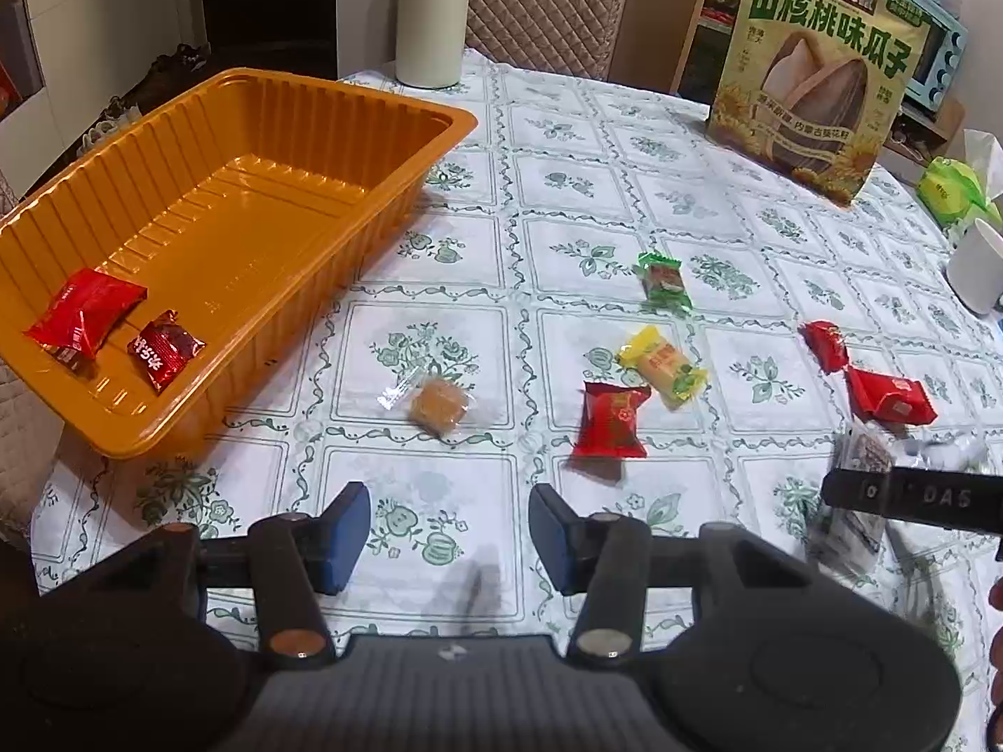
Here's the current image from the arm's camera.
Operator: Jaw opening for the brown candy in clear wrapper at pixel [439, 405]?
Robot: 2.2 cm
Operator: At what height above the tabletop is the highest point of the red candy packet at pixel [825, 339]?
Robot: 1.7 cm
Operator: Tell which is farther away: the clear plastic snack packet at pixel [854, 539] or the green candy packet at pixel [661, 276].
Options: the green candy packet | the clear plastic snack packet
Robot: the green candy packet
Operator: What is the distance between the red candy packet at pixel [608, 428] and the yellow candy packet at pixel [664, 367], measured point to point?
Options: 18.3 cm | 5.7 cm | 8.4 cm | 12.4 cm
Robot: 5.7 cm
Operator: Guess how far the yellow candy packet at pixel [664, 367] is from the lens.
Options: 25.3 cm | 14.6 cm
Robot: 25.3 cm
